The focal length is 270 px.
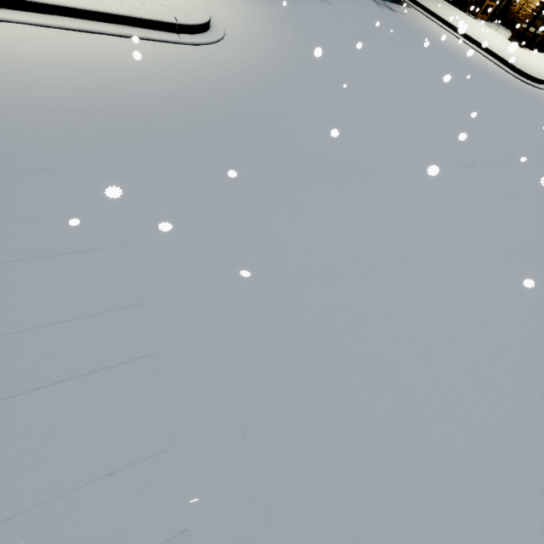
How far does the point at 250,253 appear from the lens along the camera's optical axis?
3.66 meters

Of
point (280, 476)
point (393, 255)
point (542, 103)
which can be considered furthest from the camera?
point (542, 103)

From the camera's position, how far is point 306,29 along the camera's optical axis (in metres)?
9.42

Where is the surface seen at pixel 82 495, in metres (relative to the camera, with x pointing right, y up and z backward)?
(-1.43, -1.69, -2.05)

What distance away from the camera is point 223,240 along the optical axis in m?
3.67

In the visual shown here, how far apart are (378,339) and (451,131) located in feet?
24.4

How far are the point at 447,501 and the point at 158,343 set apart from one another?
3226 millimetres

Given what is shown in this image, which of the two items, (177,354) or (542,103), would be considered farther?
(542,103)

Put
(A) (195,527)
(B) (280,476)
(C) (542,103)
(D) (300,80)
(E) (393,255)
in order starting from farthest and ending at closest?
1. (C) (542,103)
2. (D) (300,80)
3. (E) (393,255)
4. (B) (280,476)
5. (A) (195,527)

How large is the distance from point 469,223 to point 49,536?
7.02 m

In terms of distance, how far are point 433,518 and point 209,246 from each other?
3655mm

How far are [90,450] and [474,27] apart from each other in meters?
26.1

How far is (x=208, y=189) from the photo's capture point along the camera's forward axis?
4.11 m

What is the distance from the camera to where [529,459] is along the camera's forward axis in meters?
3.06

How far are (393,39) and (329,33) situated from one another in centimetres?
372

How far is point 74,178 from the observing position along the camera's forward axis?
3.60 metres

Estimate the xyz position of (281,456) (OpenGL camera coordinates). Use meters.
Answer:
(0.09, -1.70, -2.50)

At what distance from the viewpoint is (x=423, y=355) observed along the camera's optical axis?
3451 millimetres

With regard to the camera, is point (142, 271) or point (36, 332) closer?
point (36, 332)

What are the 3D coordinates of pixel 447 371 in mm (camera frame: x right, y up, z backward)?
(2199, -1251, -3408)

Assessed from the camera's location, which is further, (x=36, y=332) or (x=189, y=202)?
(x=189, y=202)

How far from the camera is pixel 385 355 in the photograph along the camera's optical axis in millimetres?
3322

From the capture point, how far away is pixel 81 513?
2.00 metres
